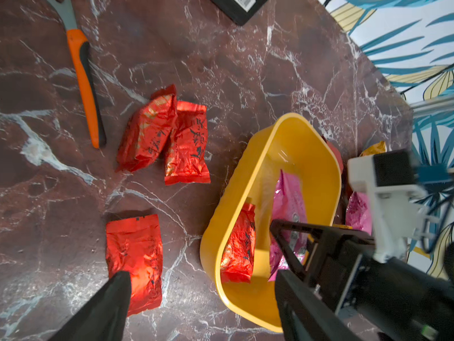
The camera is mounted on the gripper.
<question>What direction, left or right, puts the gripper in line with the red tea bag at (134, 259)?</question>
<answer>left</answer>
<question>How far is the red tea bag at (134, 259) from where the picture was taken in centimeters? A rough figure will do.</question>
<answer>~20 cm</answer>
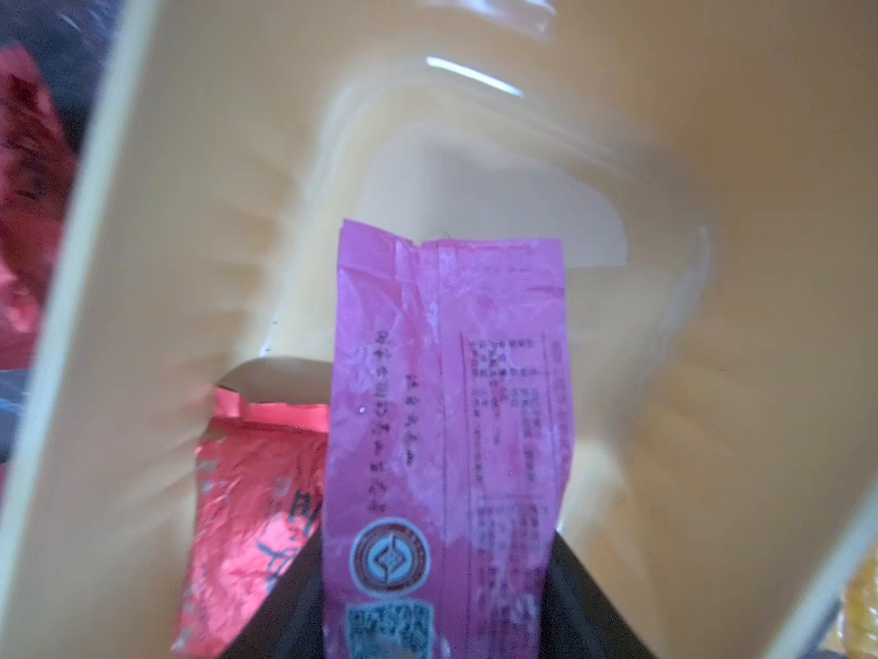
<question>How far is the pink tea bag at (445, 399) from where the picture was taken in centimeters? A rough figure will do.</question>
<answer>~7 cm</answer>
